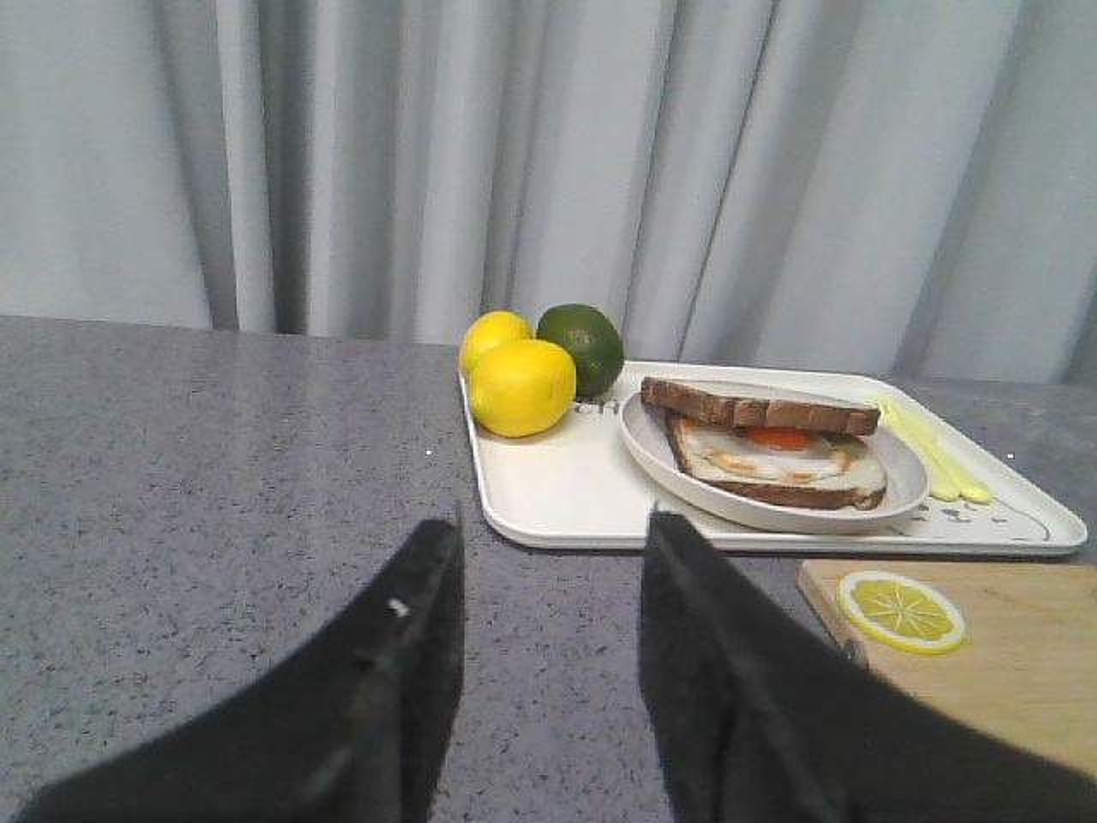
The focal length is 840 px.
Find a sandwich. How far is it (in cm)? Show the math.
Location: (767, 444)
Opposite edges: (666, 432), (875, 459)
Size in the image = √((875 - 666)² + (459 - 432)²) = 211 px
Physical size ≈ 13.7 cm
Depth = focal length · physical size / size in the image = 840 · 13.7 / 211 = 54.5 cm
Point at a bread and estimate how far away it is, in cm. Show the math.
Location: (737, 403)
Opposite edges: (644, 399), (878, 415)
Size in the image = √((878 - 644)² + (415 - 399)²) = 235 px
Physical size ≈ 15.0 cm
Depth = focal length · physical size / size in the image = 840 · 15.0 / 235 = 53.6 cm
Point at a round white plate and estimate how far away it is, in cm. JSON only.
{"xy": [641, 420], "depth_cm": 58.8}
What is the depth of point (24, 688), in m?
0.32
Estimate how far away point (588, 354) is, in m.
0.61
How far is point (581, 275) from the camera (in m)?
0.73
